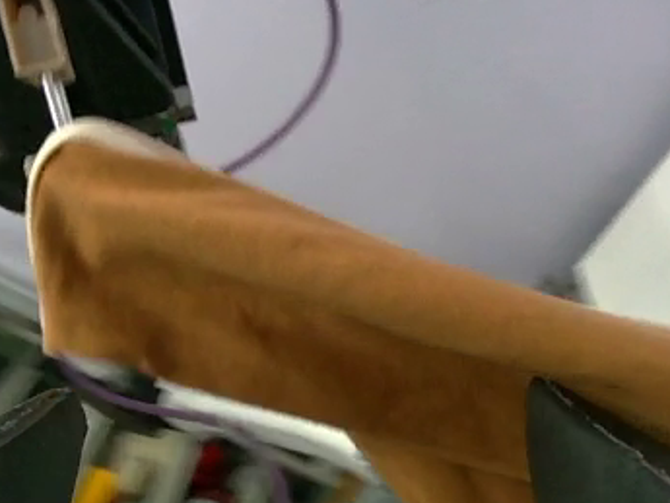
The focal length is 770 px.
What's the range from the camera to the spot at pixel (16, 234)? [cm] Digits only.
83.9
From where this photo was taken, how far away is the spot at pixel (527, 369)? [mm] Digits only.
120
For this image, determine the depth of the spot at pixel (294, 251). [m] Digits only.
0.127
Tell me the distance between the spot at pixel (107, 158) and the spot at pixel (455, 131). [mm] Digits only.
609
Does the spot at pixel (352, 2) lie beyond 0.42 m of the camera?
yep
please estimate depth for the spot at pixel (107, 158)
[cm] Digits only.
15.0
